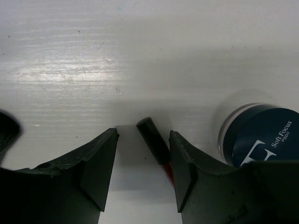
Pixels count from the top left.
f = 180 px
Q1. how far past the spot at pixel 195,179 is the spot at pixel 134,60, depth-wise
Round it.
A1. 8 centimetres

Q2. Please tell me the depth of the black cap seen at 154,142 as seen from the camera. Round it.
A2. 14 centimetres

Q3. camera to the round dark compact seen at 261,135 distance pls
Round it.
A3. 13 centimetres

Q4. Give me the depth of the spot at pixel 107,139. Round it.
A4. 12 centimetres

